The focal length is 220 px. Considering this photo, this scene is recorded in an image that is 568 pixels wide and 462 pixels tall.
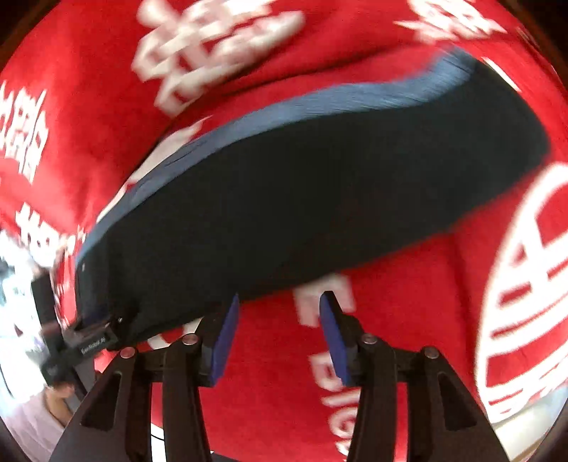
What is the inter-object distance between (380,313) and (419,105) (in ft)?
0.610

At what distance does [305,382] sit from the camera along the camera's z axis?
159 millimetres

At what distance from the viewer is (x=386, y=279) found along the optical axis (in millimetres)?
150

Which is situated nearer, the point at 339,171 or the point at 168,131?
the point at 339,171

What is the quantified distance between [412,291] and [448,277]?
0.036 m

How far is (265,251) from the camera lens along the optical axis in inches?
6.69

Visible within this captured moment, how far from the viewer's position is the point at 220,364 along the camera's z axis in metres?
0.075

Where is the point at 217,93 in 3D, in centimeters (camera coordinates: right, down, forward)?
(-7.6, -18.4, 21.8)

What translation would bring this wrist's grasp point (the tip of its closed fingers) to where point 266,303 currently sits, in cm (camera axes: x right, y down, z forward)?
(-1.2, 1.4, 4.8)

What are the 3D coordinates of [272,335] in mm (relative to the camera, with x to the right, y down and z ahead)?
(-6, 78, 174)

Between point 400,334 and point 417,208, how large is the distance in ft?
0.315

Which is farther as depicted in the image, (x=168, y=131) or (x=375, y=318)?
(x=168, y=131)

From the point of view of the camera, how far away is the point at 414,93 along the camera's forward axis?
0.142m

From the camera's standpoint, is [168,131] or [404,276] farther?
[168,131]

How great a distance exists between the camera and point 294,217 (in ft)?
0.535

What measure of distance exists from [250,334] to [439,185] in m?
0.199

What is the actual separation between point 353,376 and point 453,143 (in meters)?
0.185

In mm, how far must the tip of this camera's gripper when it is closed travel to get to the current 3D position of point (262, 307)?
54

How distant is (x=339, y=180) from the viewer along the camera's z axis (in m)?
0.155

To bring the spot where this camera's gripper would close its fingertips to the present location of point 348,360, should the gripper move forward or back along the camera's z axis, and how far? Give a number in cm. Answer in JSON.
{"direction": "back", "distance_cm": 5.8}

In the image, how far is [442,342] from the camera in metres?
0.126

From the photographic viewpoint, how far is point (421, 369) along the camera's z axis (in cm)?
6.1

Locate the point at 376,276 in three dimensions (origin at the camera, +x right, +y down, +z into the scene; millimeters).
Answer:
(73, 26, 152)

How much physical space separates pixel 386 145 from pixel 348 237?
81 mm

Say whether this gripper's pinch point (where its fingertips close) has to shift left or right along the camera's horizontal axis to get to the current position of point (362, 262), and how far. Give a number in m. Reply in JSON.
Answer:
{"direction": "right", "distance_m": 0.060}
